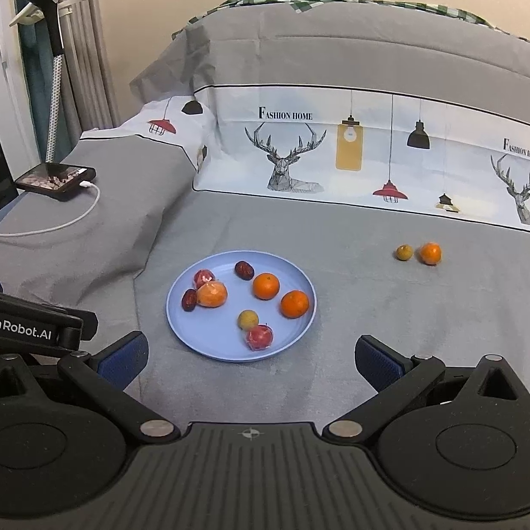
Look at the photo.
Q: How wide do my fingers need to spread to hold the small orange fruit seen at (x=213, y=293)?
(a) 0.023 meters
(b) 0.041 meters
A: b
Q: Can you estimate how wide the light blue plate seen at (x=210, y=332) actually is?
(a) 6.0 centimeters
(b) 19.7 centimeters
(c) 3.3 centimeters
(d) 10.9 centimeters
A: b
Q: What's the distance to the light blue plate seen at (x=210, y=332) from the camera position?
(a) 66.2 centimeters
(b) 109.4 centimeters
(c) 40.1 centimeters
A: c
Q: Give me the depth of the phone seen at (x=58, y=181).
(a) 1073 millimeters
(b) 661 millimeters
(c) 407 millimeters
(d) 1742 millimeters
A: c
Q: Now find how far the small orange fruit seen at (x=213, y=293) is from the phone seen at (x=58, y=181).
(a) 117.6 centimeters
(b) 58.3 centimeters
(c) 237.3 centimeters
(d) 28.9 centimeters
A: d
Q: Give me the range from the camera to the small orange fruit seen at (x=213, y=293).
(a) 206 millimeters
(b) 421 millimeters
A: b
